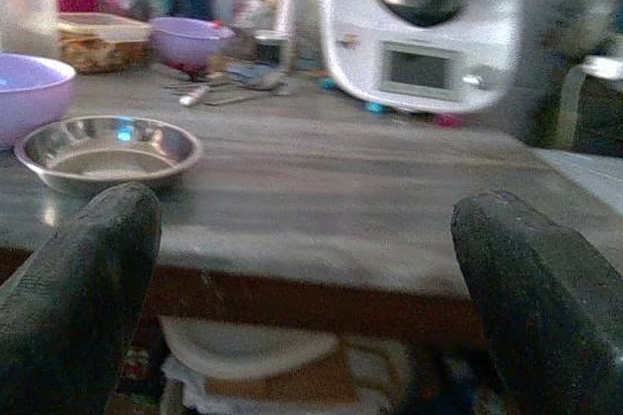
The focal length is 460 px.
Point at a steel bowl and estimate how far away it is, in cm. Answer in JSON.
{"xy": [112, 148], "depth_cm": 38.6}
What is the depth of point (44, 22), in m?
0.537
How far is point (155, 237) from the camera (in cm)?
9.7
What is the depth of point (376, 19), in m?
0.677
